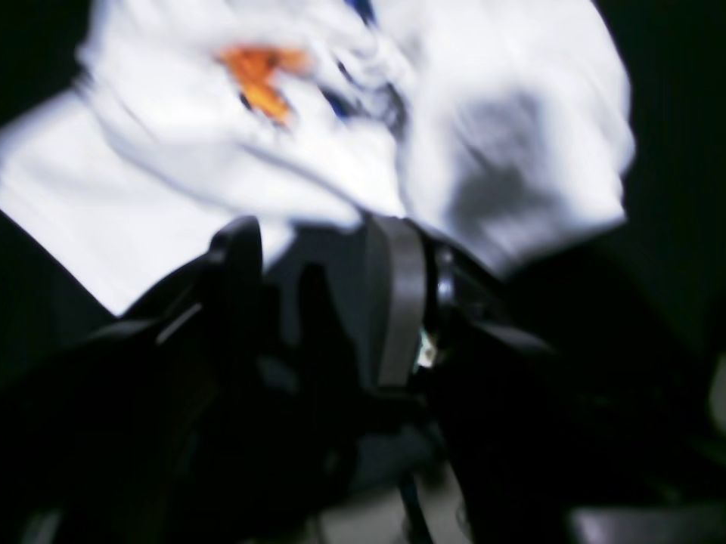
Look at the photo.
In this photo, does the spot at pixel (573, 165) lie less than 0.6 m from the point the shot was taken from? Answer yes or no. yes
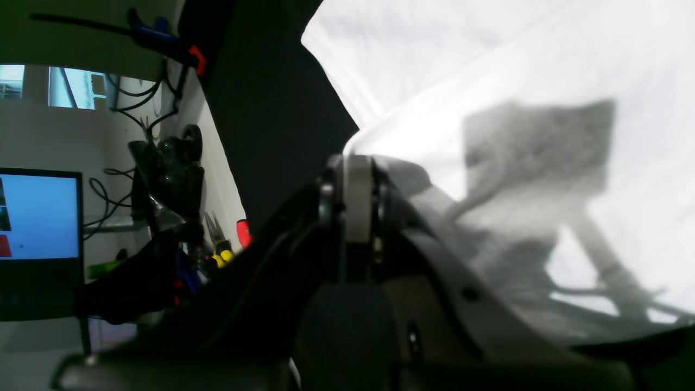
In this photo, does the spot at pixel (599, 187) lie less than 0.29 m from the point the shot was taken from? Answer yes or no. yes
